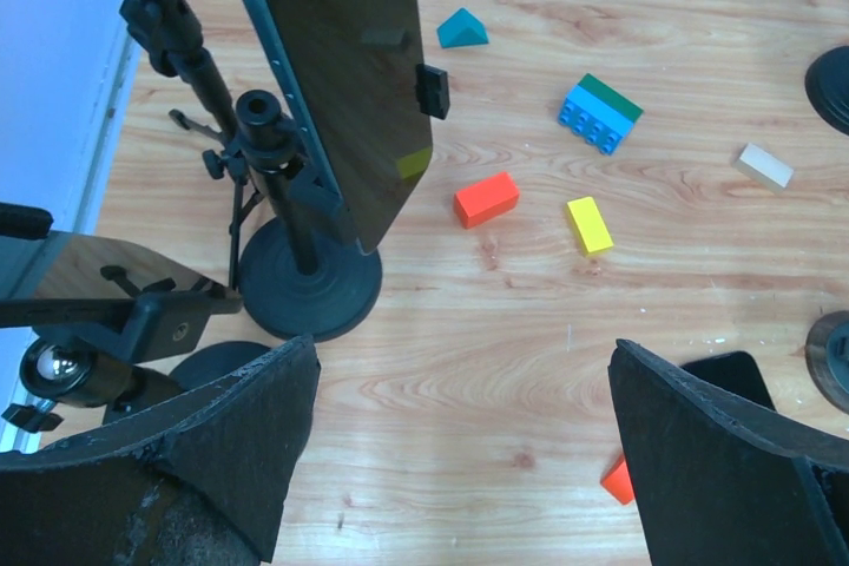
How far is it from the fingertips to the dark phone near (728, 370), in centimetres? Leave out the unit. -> 34.4
